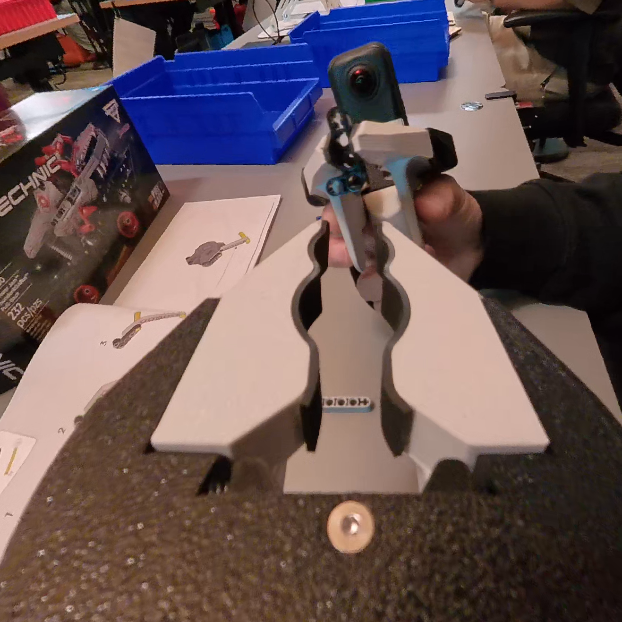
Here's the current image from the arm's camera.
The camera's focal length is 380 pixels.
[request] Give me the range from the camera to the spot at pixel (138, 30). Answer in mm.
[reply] About 2801 millimetres
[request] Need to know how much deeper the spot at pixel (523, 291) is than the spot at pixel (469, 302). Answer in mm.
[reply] About 196 millimetres
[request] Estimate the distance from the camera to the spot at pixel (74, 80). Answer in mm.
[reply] About 3925 millimetres
